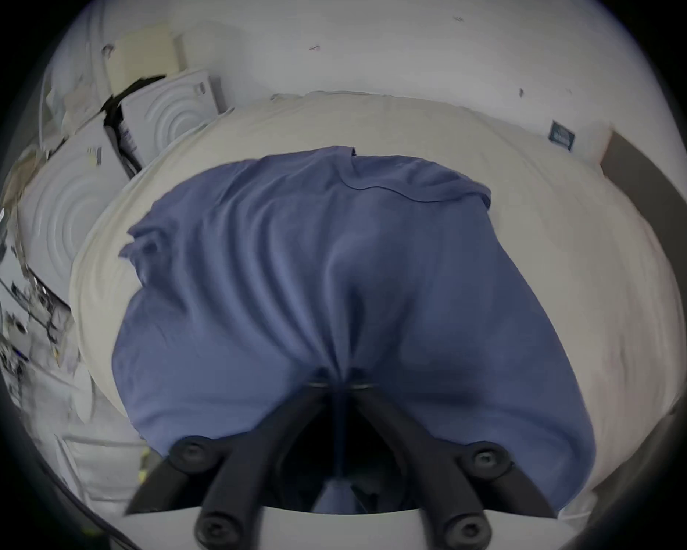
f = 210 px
**If I'm looking through this camera, how far away is point x=497, y=206?**
About 185mm.

**Range to point x=351, y=203?**
I'd say 174mm.

**what depth is point x=170, y=348 at**
Roughly 122mm.

**Tell me if point x=311, y=328 is nearer to the camera than 300mm. Write 1 for yes and 0 for no.**
1

**Is point x=379, y=187 nearer than 110mm to the camera or not? Write 1 for yes and 0 for no.**
0

